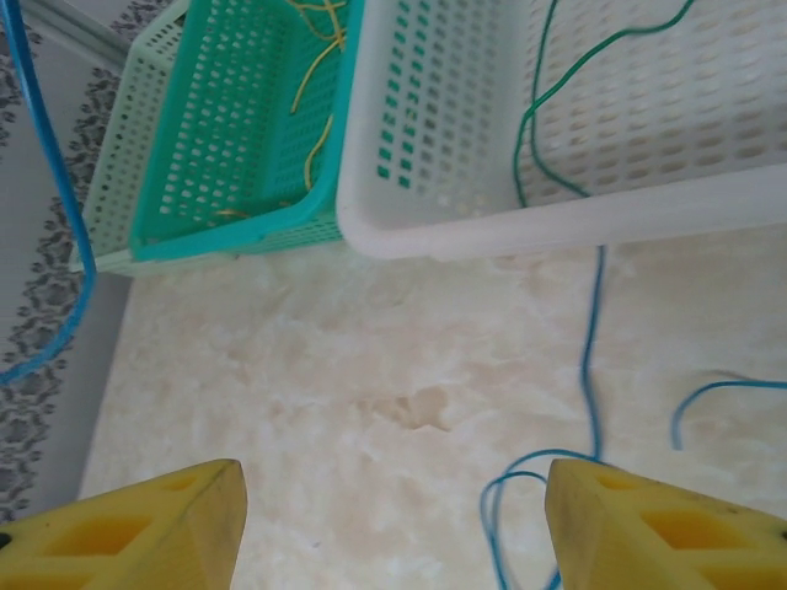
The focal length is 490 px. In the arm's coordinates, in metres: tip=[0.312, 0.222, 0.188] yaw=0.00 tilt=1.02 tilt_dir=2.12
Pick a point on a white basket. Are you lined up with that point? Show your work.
White basket: pixel (668, 125)
Spot straight below the gripper: (644, 479)
Offset right in the image ≈ 0.044 m
Offset up in the image ≈ 0.170 m
Image right, in the arm's axes = (cos(yaw), sin(yaw)) = (cos(0.00), sin(0.00)) = (1.000, 0.000)
Image up, in the arm's axes = (-sin(yaw), cos(yaw)) = (0.000, 1.000)
Move = offset right × image right + offset up × image up = 0.044 × (1.000, 0.000) + 0.170 × (0.000, 1.000) = (0.044, 0.170) m
Goal = tip + move = (0.312, 0.222) + (0.044, 0.170) = (0.356, 0.392) m
Distance to move = √(0.044² + 0.170²) = 0.176 m
Lined up (within 0.02 m)? 0.176 ≥ 0.02, so no
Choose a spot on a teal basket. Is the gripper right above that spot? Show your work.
Teal basket: pixel (225, 181)
Spot straight below the gripper: (644, 479)
Offset right in the image ≈ -0.313 m
Offset up in the image ≈ 0.274 m
Image right, in the arm's axes = (cos(yaw), sin(yaw)) = (cos(0.00), sin(0.00)) = (1.000, 0.000)
Image up, in the arm's axes = (-sin(yaw), cos(yaw)) = (0.000, 1.000)
Move = offset right × image right + offset up × image up = -0.313 × (1.000, 0.000) + 0.274 × (0.000, 1.000) = (-0.313, 0.274) m
Goal = tip + move = (0.312, 0.222) + (-0.313, 0.274) = (-0.001, 0.496) m
Distance to move = √((-0.313)² + 0.274²) = 0.416 m
Lined up (within 0.02 m)? 0.416 ≥ 0.02, so no
